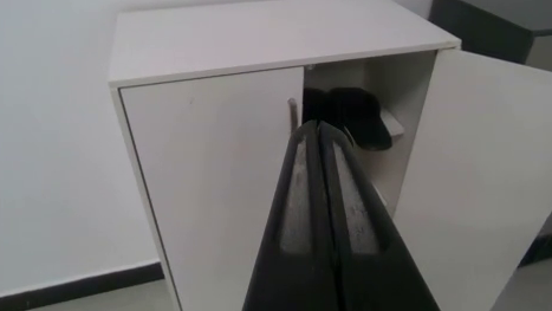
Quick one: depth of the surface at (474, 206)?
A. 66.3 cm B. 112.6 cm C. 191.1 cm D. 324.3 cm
A
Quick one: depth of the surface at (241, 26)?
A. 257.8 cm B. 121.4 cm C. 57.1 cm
C
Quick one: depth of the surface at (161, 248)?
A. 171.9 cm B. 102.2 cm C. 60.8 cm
C
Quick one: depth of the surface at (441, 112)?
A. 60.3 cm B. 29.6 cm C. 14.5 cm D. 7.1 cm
A
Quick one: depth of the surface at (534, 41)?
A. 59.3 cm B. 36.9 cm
A
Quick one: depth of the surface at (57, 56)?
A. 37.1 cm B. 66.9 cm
B
